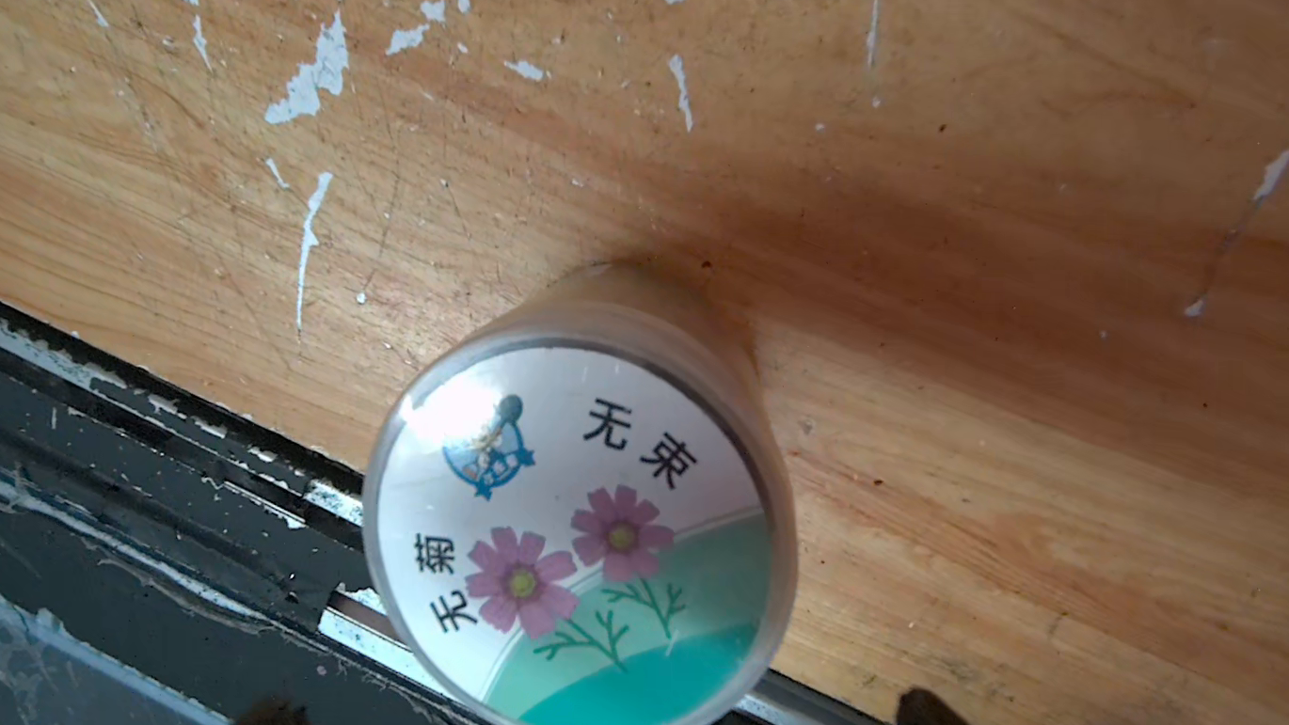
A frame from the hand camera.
width (the flower-lidded container near [580, 540]) (cm) ... 8
